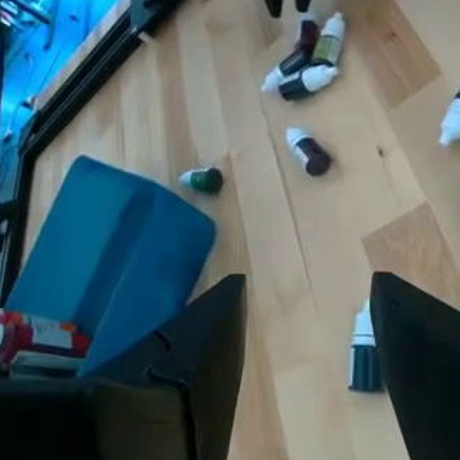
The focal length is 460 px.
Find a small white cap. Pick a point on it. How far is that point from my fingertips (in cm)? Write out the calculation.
Where the fingertips would meet: at (312, 296), depth ≈ 11.0 cm
Small white cap: at (318, 75), depth ≈ 34.2 cm
Ahead = object depth − fingertip depth = 34.2 − 11.0 = 23.2 cm
Right of the fingertips ≈ 2.6 cm
Down from the fingertips ≈ -12.3 cm
Distance = √(ahead² + right² + down²) = √(23.2² + 2.6² + (-12.3)²) = 26.4 cm
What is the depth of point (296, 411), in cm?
27.3
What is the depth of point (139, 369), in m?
0.062
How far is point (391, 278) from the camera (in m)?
0.102
